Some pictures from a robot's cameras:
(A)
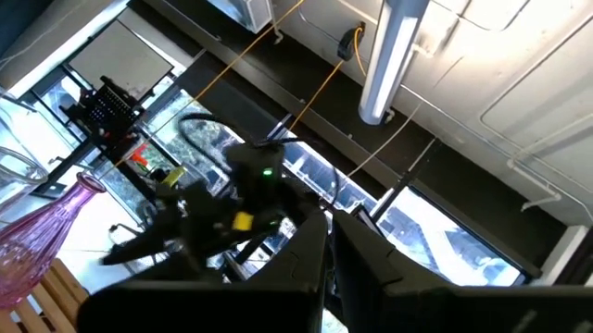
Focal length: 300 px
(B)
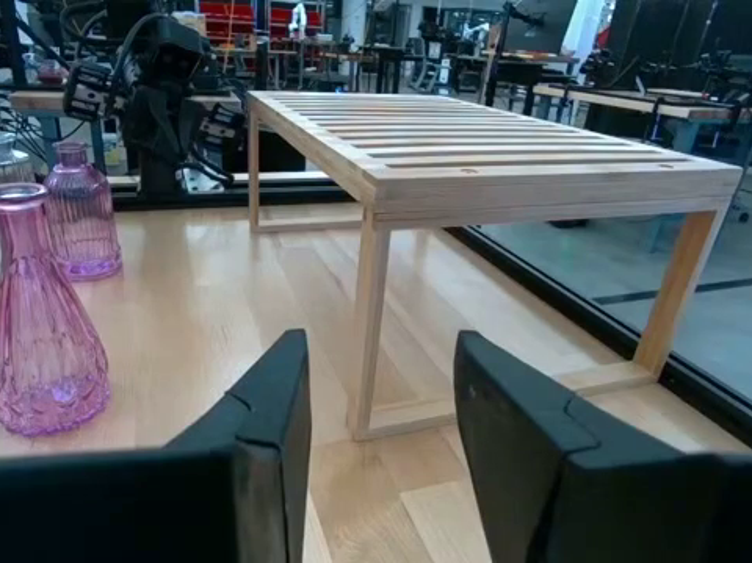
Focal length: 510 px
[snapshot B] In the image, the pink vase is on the left.
